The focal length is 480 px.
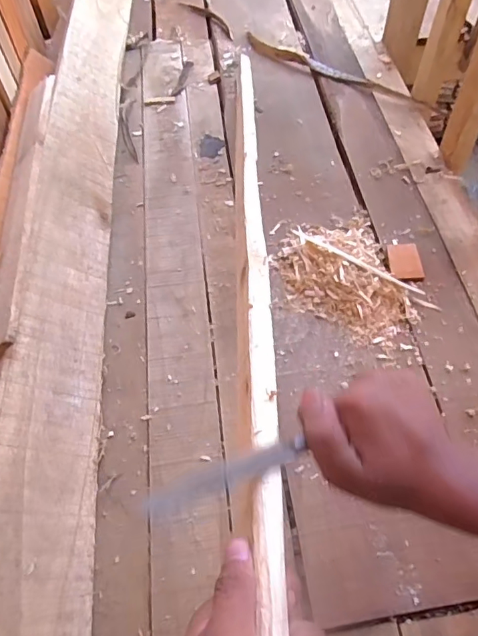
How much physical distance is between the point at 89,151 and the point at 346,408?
66.7 cm

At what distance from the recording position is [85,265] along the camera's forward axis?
67.3 centimetres

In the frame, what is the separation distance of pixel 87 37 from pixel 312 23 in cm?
50.0

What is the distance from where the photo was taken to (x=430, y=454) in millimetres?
304

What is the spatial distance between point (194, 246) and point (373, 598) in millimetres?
508

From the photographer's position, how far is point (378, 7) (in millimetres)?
1119

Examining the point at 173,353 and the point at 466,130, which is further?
the point at 466,130

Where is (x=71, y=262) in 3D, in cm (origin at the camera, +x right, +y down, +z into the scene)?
(-22.8, -7.6, 66.1)

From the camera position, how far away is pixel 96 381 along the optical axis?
1.954 feet

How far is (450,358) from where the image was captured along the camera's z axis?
2.019 feet

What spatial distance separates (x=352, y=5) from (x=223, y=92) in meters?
0.455

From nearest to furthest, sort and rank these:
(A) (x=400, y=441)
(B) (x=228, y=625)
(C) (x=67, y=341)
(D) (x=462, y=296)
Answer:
(B) (x=228, y=625), (A) (x=400, y=441), (C) (x=67, y=341), (D) (x=462, y=296)

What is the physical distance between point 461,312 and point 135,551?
50.0cm

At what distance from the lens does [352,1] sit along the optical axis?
115.7 cm

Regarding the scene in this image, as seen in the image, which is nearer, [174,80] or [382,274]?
[382,274]

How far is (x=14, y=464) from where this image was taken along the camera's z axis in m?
0.483

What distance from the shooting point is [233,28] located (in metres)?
1.072

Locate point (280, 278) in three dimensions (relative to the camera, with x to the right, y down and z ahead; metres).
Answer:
(0.060, -0.057, 0.695)

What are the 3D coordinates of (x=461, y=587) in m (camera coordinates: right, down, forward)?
(0.222, 0.270, 0.483)

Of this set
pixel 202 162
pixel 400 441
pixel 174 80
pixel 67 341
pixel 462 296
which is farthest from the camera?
pixel 174 80

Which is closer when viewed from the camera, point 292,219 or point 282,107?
point 292,219

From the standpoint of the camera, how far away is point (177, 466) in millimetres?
555

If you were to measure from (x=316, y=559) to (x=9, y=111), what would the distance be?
2.657 feet
